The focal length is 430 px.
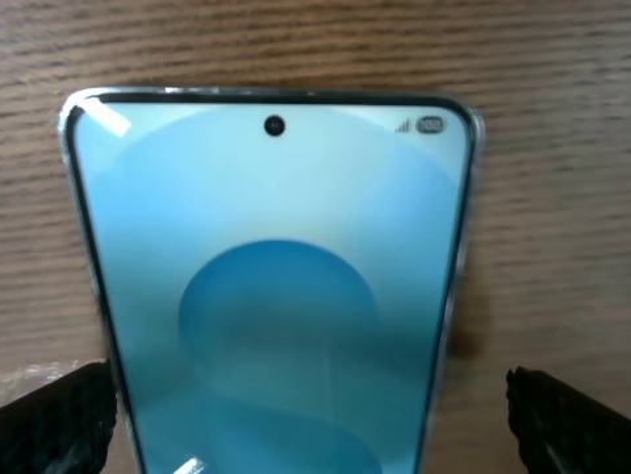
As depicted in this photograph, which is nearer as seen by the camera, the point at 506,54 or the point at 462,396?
the point at 506,54

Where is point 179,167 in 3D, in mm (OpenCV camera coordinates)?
(-25, -12, 77)

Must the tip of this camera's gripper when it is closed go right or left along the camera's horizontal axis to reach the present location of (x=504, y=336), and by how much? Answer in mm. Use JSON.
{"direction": "right", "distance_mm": 45}

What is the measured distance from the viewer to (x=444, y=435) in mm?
114

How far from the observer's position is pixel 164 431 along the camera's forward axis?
9.9 centimetres

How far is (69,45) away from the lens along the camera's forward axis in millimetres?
72

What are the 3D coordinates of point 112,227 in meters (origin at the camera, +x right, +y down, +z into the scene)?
(-0.039, -0.002, 0.081)

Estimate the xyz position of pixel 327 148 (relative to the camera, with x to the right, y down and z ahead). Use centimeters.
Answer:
(0.2, -1.6, 7.7)

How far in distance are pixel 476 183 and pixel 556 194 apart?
18mm

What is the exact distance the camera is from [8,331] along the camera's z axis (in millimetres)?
93

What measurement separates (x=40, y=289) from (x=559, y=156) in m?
0.111

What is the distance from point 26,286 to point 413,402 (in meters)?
0.090

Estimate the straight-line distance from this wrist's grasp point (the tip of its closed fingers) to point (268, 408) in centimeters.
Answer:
1.3

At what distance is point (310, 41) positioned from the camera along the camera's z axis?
7.4cm

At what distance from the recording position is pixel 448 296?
0.310 ft

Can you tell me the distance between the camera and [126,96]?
0.244 feet

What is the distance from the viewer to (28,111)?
7.5 cm

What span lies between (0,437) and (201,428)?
4.3 cm

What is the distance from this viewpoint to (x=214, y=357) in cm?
9.2

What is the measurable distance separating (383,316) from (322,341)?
1.4cm

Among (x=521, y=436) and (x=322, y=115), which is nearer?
(x=322, y=115)

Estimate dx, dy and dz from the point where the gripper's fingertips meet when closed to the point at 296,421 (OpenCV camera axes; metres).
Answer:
(-0.005, 0.009, 0.005)
